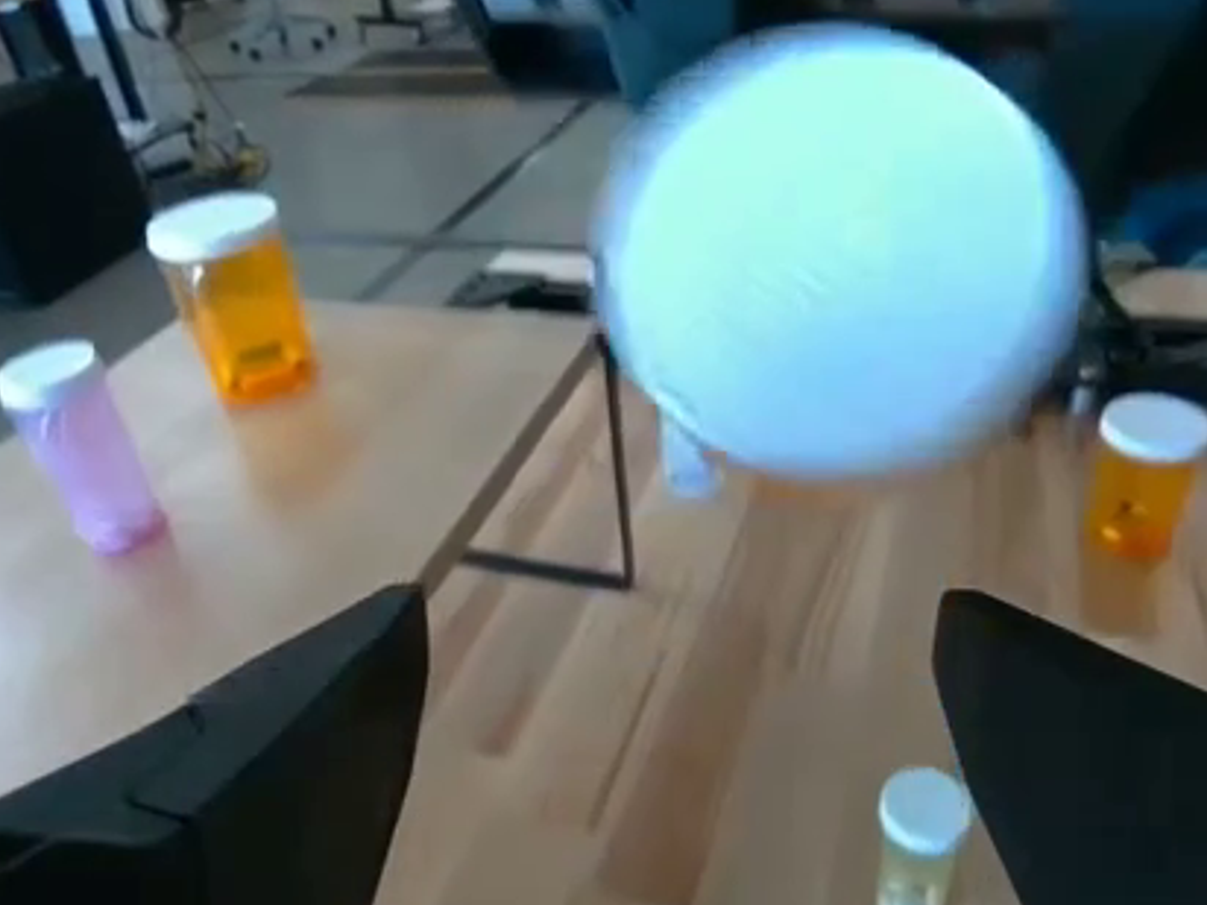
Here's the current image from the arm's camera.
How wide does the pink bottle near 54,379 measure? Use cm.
roughly 2.5 cm
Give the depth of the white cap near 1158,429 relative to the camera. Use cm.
roughly 42.8 cm
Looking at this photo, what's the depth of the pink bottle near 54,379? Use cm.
roughly 26.3 cm
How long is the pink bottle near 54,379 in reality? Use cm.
roughly 6.4 cm
